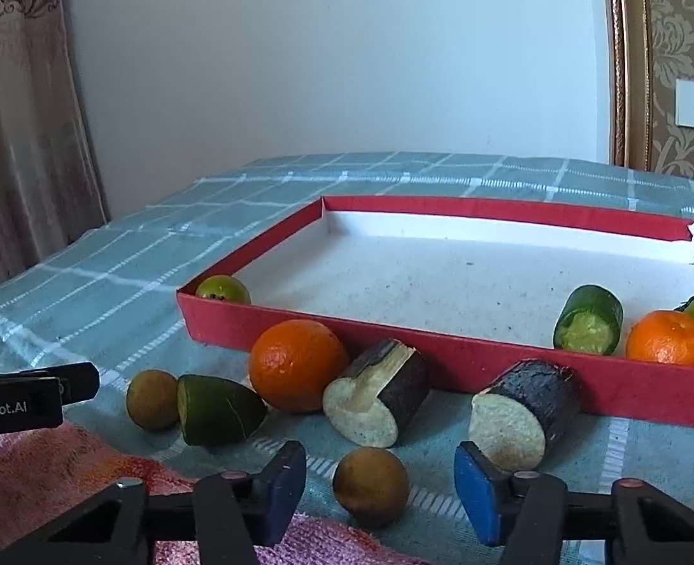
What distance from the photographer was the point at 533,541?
2.44 inches

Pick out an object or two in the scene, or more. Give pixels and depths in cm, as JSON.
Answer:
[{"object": "green fruit", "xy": [223, 290], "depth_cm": 27.3}, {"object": "green wedge", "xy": [219, 411], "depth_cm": 18.3}, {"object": "red tray", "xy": [627, 389], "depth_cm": 16.4}, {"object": "pink towel", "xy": [86, 475], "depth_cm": 16.4}]

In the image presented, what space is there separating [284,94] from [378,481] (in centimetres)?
94.3

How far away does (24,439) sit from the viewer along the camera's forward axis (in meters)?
0.185

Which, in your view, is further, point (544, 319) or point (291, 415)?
point (544, 319)

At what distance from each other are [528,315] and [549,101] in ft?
2.394

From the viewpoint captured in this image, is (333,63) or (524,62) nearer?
(524,62)

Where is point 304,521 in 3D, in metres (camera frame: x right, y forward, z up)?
(-0.014, 0.134, -0.074)

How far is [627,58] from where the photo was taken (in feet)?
2.159

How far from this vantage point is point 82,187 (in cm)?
111.8

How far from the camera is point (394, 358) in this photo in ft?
0.618

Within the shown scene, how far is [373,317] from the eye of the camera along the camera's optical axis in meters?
0.279

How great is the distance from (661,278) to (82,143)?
127.0cm

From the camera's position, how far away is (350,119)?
3.094 ft

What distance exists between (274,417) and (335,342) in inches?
1.83

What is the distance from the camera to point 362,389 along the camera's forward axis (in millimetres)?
176

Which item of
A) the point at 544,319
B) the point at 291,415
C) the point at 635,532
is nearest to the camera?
the point at 635,532

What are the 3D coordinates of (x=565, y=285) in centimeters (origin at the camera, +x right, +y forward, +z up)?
(13.9, 28.3, 0.1)
